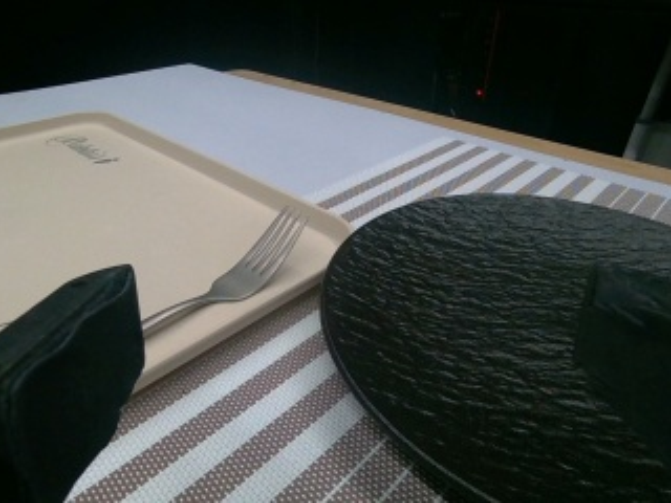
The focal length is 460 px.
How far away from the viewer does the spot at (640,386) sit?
Depth: 0.070 metres.
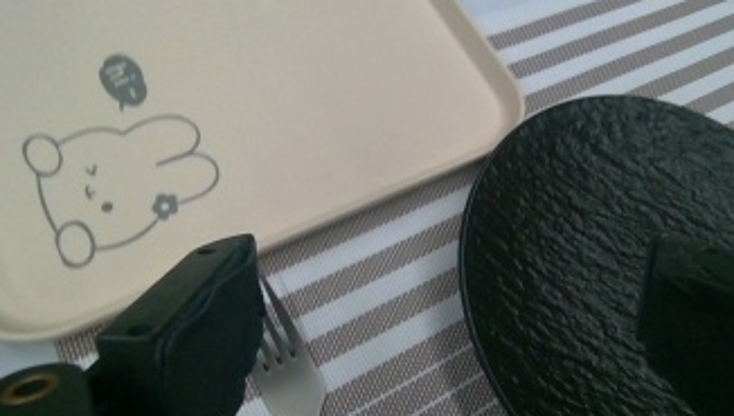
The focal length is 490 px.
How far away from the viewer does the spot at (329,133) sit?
Depth: 0.251 metres.
